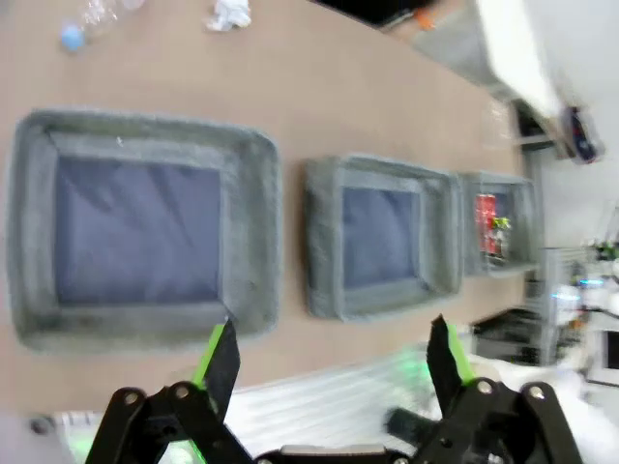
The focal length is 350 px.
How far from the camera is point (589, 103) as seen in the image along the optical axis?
241.8 cm

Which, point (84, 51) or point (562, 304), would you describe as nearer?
point (84, 51)

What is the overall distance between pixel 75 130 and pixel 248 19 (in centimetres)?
27.8

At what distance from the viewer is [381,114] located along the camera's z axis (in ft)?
1.934

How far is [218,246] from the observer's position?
41.9 centimetres

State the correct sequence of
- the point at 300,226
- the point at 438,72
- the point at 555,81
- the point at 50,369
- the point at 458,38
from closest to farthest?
the point at 50,369 < the point at 300,226 < the point at 438,72 < the point at 458,38 < the point at 555,81

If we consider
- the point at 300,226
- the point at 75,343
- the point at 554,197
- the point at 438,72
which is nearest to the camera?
the point at 75,343

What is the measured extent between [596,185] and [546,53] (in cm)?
140.3

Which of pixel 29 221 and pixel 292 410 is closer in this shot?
pixel 29 221

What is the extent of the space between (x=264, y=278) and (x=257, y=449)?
1.380ft

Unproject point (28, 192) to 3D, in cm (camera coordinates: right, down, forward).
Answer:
(-30.3, -4.8, 28.2)

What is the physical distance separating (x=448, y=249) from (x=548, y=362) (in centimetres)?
154.9

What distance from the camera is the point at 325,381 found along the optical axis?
2.267 ft

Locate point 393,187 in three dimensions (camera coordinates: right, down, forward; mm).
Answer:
(135, -87, 587)

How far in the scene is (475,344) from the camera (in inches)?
79.45

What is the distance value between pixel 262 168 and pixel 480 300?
24.85 inches

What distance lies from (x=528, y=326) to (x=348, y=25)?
2042 millimetres

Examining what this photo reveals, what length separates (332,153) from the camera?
526mm

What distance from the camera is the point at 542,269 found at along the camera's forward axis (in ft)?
5.512

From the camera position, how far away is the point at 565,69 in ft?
6.694

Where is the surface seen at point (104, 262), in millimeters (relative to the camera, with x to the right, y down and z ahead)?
(-233, 27, 344)

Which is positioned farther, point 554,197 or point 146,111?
point 554,197

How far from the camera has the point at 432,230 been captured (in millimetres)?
621
